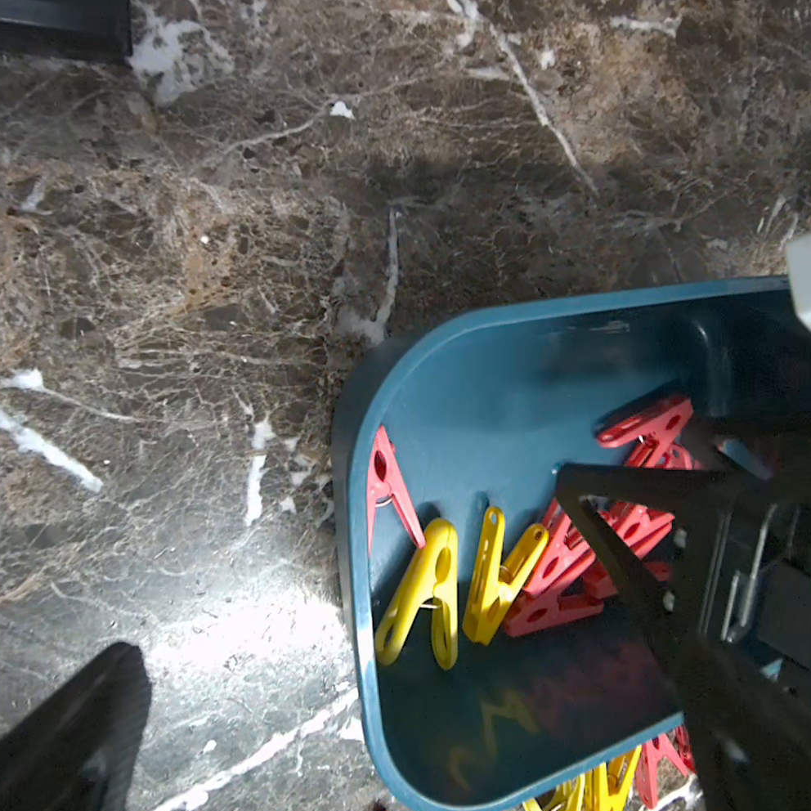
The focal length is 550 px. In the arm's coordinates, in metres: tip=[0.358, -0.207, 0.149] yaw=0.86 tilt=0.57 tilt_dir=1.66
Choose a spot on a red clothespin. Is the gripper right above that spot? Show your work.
Red clothespin: pixel (384, 479)
Going straight down, the gripper lands at: (269, 466)
Offset right in the image ≈ 0.042 m
Offset up in the image ≈ -0.006 m
Image right, in the arm's axes = (cos(yaw), sin(yaw)) = (cos(0.86), sin(0.86)) = (0.652, 0.758)
Image up, in the arm's axes = (-sin(yaw), cos(yaw)) = (-0.758, 0.652)
Move = offset right × image right + offset up × image up = 0.042 × (0.652, 0.758) + (-0.006) × (-0.758, 0.652) = (0.032, 0.028) m
New position = tip + move = (0.358, -0.207) + (0.032, 0.028) = (0.390, -0.179) m
Distance to move = √(0.032² + 0.028²) = 0.043 m
Lined up (within 0.02 m)? 0.043 ≥ 0.02, so no
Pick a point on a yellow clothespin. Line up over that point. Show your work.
Yellow clothespin: pixel (428, 581)
Going straight down, the gripper lands at: (269, 466)
Offset right in the image ≈ 0.061 m
Offset up in the image ≈ -0.048 m
Image right, in the arm's axes = (cos(yaw), sin(yaw)) = (cos(0.86), sin(0.86)) = (0.652, 0.758)
Image up, in the arm's axes = (-sin(yaw), cos(yaw)) = (-0.758, 0.652)
Move = offset right × image right + offset up × image up = 0.061 × (0.652, 0.758) + (-0.048) × (-0.758, 0.652) = (0.076, 0.015) m
New position = tip + move = (0.358, -0.207) + (0.076, 0.015) = (0.434, -0.192) m
Distance to move = √(0.076² + 0.015²) = 0.077 m
Lined up already (within 0.02 m)? 0.077 ≥ 0.02, so no
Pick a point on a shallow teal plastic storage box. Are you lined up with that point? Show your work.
Shallow teal plastic storage box: pixel (494, 394)
Going straight down, the gripper lands at: (269, 466)
Offset right in the image ≈ 0.099 m
Offset up in the image ≈ 0.021 m
Image right, in the arm's axes = (cos(yaw), sin(yaw)) = (cos(0.86), sin(0.86)) = (0.652, 0.758)
Image up, in the arm's axes = (-sin(yaw), cos(yaw)) = (-0.758, 0.652)
Move = offset right × image right + offset up × image up = 0.099 × (0.652, 0.758) + 0.021 × (-0.758, 0.652) = (0.049, 0.089) m
New position = tip + move = (0.358, -0.207) + (0.049, 0.089) = (0.407, -0.118) m
Distance to move = √(0.049² + 0.089²) = 0.102 m
Lined up (within 0.02 m)? 0.102 ≥ 0.02, so no
